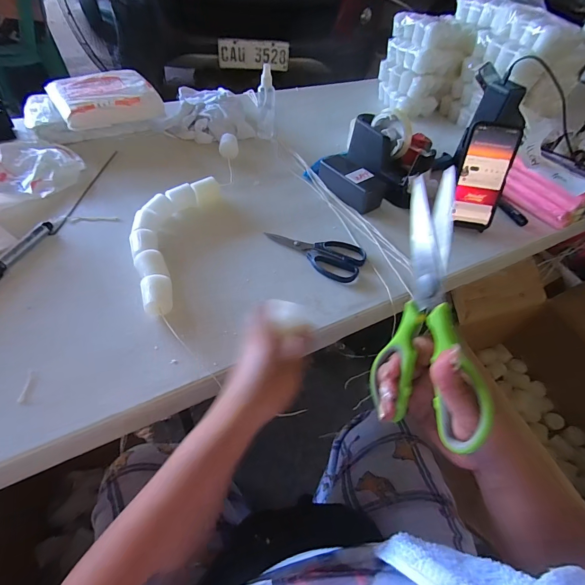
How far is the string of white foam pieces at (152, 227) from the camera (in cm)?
51.3
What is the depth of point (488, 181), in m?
0.565
